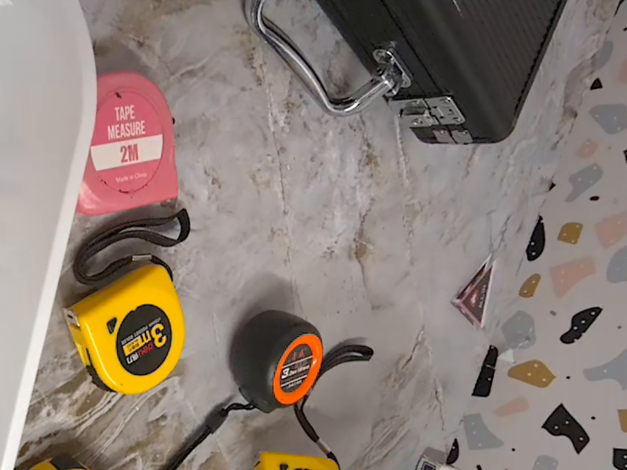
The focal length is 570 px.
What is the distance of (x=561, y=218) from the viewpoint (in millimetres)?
750

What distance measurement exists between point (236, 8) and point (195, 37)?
0.102 ft

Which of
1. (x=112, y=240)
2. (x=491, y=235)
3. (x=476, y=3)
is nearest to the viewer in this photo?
(x=112, y=240)

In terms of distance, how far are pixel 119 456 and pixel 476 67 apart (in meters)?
0.295

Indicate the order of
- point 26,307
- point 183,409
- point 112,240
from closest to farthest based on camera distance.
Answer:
point 26,307
point 112,240
point 183,409

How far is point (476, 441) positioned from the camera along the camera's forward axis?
71.4 centimetres

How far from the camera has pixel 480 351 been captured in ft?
2.139

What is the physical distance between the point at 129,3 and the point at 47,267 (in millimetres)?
142

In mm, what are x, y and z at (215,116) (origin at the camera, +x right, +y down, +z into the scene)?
(-55, -60, 329)

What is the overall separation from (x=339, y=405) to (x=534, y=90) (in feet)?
1.059

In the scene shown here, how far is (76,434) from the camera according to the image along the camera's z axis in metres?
0.279

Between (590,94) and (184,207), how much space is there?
584 millimetres

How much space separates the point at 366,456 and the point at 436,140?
0.248 m

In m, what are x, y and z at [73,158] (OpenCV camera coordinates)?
(-0.083, -0.027, 0.193)

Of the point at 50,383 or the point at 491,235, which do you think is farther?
the point at 491,235

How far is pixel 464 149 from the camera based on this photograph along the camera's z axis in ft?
1.795

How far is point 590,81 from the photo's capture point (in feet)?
2.566

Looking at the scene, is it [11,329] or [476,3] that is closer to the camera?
[11,329]

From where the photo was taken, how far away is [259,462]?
15.48 inches

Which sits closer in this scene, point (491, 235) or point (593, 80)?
point (491, 235)

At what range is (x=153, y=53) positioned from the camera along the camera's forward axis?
291 millimetres

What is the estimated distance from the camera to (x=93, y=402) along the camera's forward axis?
0.937 feet

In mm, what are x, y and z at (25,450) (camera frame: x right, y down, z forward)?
(-143, 101, 254)
